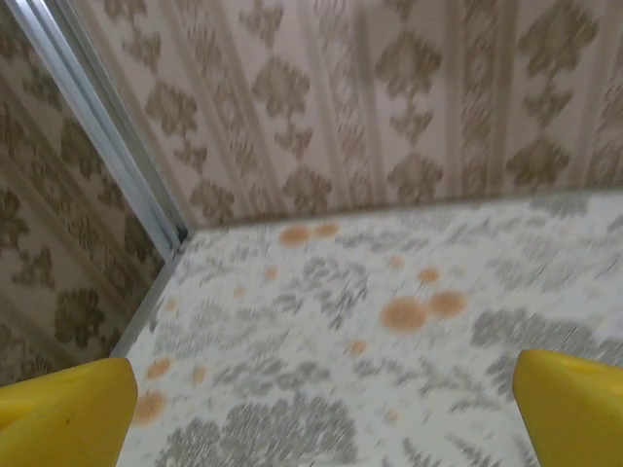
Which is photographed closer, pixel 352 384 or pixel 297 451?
pixel 297 451

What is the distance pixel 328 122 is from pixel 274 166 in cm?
9.6

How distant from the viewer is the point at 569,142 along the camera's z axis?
42.4cm

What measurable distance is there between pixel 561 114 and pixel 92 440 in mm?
486

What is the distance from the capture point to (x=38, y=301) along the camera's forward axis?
0.373 metres

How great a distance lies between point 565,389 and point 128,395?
0.098 metres

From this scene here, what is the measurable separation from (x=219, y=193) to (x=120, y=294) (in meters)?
0.185

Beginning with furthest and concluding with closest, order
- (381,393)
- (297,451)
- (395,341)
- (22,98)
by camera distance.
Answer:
(22,98)
(395,341)
(381,393)
(297,451)

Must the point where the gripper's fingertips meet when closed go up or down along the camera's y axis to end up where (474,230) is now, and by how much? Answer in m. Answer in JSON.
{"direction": "up", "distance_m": 0.039}

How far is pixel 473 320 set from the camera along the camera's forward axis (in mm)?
327

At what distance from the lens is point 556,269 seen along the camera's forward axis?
0.349 metres

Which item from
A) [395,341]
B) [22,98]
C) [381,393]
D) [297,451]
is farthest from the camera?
[22,98]

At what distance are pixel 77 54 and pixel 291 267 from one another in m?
0.329

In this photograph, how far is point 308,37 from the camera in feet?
1.290

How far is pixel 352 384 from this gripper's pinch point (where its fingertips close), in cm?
23.0

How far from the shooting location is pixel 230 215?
0.560 metres

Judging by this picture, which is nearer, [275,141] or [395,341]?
[395,341]

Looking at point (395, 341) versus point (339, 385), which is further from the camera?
point (395, 341)

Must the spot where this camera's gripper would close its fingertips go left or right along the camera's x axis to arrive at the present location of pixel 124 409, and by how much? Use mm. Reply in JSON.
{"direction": "left", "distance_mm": 48}

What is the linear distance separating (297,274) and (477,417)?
8.72 inches

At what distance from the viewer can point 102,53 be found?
428 mm

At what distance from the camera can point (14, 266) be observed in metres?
0.354

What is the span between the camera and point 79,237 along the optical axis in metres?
0.427

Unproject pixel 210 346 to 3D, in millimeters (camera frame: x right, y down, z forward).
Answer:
(-101, 109, 366)

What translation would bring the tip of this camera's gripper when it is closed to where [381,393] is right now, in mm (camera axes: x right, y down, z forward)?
(50, 90, 200)

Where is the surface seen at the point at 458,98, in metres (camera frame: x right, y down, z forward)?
(0.157, -0.148, 0.412)

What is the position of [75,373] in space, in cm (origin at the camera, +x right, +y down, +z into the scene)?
(-5.3, 3.1, 8.3)
